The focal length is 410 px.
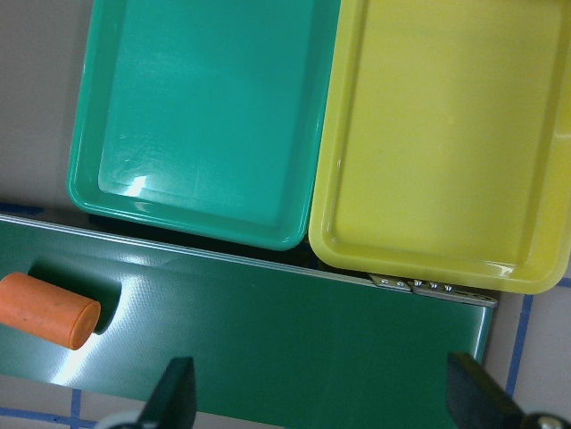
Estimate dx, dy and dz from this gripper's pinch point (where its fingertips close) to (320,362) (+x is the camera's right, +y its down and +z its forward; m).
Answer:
(0.019, 0.081, 0.228)

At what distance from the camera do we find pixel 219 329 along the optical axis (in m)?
0.389

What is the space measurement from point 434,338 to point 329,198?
0.542ft

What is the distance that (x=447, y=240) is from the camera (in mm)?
443

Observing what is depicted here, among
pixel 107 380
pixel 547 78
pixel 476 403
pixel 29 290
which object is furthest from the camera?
pixel 547 78

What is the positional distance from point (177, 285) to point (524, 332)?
1.217ft

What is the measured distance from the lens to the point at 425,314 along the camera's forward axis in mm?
383

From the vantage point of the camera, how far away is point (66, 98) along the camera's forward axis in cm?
44.1

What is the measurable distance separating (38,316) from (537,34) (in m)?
0.547

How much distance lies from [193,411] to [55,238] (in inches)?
12.07

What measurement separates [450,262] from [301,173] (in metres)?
0.181

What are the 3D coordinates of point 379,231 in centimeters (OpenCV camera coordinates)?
(9.8, 1.8, 44.3)

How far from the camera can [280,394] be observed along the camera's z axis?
0.392 m

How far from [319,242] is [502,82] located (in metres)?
0.251

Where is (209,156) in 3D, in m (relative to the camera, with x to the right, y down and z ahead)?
(-0.083, -0.061, 0.441)

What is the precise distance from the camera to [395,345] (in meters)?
0.386

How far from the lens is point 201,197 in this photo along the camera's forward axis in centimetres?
44.5

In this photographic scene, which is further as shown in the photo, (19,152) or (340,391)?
(19,152)

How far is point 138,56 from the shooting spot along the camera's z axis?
433mm

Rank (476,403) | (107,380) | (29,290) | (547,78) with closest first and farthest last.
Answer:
(476,403) < (29,290) < (107,380) < (547,78)

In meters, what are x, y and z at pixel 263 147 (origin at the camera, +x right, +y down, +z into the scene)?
(-0.025, -0.070, 0.439)

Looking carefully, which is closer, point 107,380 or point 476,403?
point 476,403

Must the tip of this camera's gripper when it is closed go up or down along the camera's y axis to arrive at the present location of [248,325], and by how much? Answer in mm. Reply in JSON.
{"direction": "down", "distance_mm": 46}

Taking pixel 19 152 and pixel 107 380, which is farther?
pixel 19 152

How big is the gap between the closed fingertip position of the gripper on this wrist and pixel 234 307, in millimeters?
236

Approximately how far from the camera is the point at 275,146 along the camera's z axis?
1.439 feet

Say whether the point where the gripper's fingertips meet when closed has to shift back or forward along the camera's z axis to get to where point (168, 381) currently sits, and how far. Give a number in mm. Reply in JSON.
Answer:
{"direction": "back", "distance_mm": 33}
